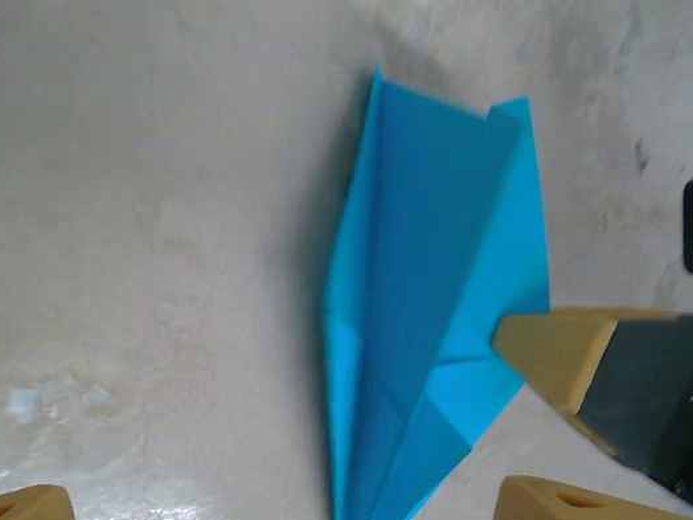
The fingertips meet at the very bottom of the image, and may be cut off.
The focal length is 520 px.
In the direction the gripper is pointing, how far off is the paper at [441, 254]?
approx. 9.4 cm
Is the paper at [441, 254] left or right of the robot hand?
right
